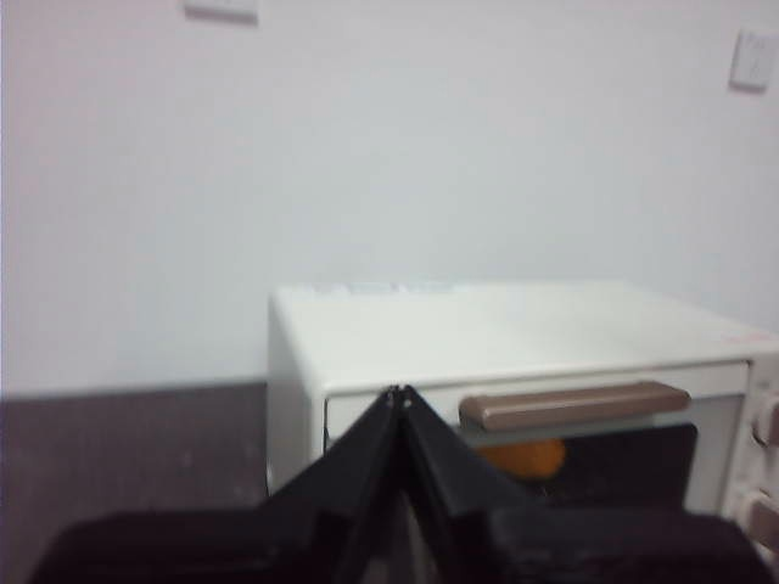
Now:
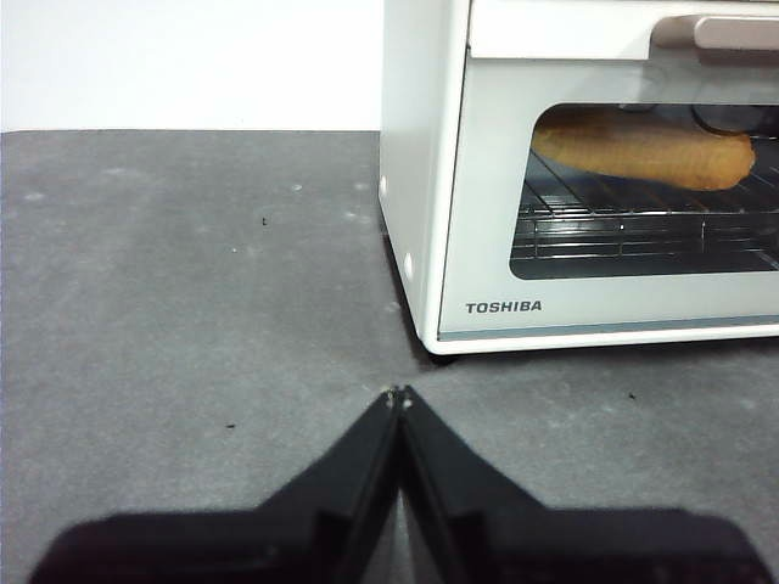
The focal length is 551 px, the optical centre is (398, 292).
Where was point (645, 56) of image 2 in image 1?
[459, 421]
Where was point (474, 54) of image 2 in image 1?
[332, 436]
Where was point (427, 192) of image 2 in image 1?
hidden
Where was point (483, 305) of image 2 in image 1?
out of view
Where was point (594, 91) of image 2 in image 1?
hidden
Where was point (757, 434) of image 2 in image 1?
out of view
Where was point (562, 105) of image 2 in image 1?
hidden
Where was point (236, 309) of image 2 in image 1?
out of view
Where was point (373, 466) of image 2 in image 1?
on the gripper
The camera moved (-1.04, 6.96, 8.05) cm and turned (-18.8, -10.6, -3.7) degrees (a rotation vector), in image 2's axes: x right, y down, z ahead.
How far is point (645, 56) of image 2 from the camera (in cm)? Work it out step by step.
In image 1: (459, 421)
Lens distortion: small
Without the rotation = (459, 421) rotated by (18.8, 10.6, 3.7) degrees = (561, 246)
Shift in y = 246 - 56 = 190 px
Pixels from centre = 246 - 292 = -46 px
Depth = (focal length * move down - pixels from centre * move ahead) / shift = (551 * 6.96 - (-46) * 8.05) / 190 = (3834.96 - (-370.3)) / 190 = 4205.26 / 190 = 22.1 cm
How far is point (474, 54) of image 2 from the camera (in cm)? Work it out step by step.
In image 1: (332, 436)
Lens distortion: small
Without the rotation = (332, 436) rotated by (18.8, 10.6, 3.7) degrees = (433, 250)
Shift in y = 250 - 54 = 196 px
Pixels from centre = 250 - 292 = -42 px
Depth = (focal length * move down - pixels from centre * move ahead) / shift = (551 * 6.96 - (-42) * 8.05) / 196 = (3834.96 - (-338.1)) / 196 = 4173.06 / 196 = 21.3 cm
